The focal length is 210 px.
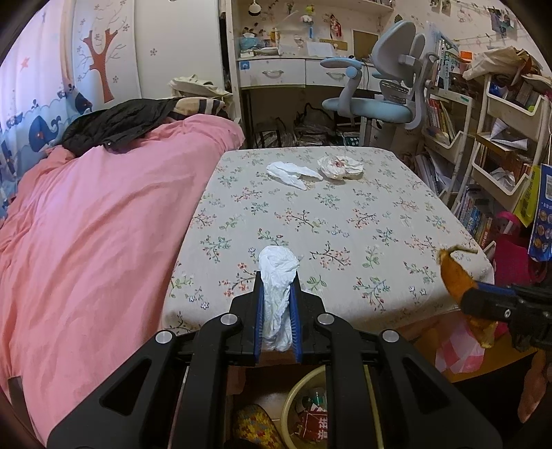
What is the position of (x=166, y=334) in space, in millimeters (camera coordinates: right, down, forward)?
(-42, 43, 67)

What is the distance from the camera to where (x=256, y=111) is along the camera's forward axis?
67.17 inches

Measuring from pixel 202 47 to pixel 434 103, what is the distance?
1.342 m

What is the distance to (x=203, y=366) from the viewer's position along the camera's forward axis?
0.054 metres

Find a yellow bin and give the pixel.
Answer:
(311, 411)

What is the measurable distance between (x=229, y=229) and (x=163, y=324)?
0.171 metres

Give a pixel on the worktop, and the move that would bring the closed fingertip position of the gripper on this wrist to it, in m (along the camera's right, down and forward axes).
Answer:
[345,221], offset (0.114, -0.040, 0.199)

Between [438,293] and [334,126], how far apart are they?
1764mm

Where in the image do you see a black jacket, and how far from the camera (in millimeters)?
(114, 126), 646 millimeters

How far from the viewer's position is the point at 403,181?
16.94 inches

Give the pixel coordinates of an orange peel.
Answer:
[459, 283]

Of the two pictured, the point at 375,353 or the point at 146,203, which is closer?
the point at 375,353

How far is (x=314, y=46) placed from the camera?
1287mm

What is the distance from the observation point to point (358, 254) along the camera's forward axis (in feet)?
0.893

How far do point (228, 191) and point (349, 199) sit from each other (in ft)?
0.770

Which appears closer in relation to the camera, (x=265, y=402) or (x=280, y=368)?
(x=265, y=402)

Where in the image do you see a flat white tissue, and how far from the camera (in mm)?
[292, 173], 459 mm

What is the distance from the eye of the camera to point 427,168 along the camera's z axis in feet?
2.950

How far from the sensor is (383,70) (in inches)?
22.79

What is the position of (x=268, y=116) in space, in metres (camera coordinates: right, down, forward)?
(-0.051, -0.967, 1.739)

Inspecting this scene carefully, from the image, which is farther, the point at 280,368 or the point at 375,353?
the point at 280,368

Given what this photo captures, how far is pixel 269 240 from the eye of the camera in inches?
11.86
